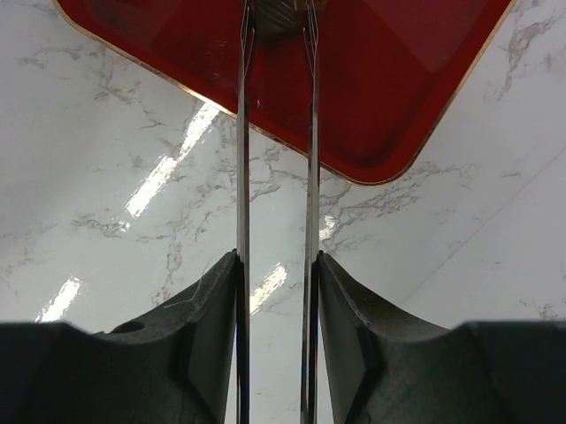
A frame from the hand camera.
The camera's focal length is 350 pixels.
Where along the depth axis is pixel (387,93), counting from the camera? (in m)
The camera is 0.220 m from pixel (387,93).

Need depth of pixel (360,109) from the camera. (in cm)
Pixel (360,109) sits about 22.3 cm away.

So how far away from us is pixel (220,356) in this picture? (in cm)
I'd estimate 10.0 cm.

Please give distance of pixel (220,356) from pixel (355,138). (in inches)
6.7 in or so.

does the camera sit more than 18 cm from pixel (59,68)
Yes

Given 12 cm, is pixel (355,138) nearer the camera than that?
No

